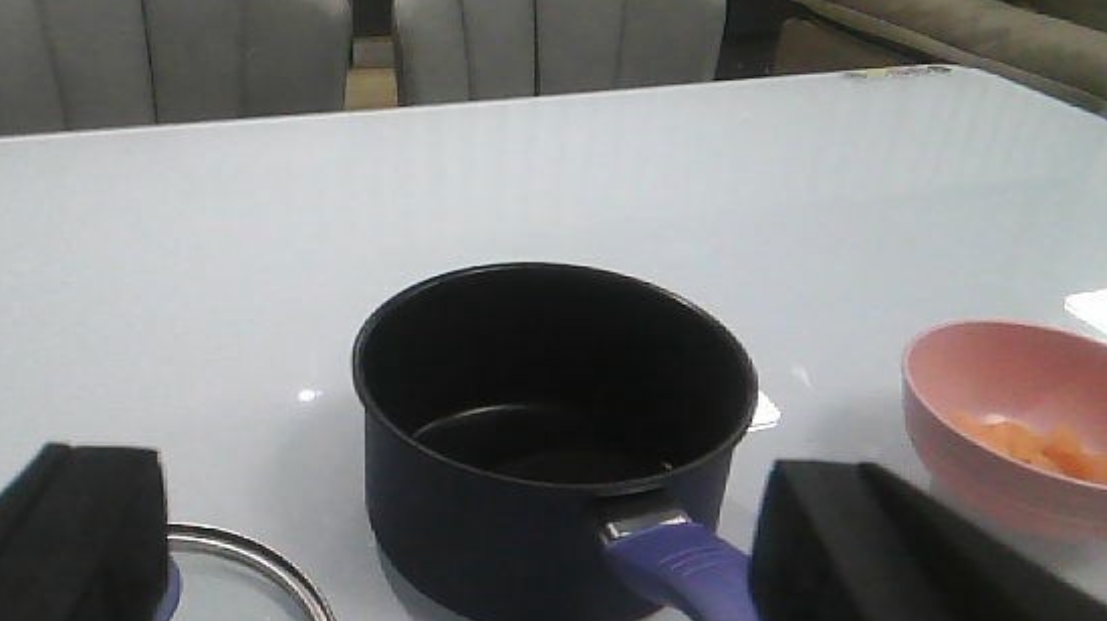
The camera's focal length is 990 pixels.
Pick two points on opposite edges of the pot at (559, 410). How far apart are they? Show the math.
Real size ~ 13.6 cm
Edge pixels: (391, 561), (718, 512)
Size in the image = sqrt((718 - 391)**2 + (561 - 512)**2) = 331 px
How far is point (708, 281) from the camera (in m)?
0.66
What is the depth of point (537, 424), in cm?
51.3
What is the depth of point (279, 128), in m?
0.88
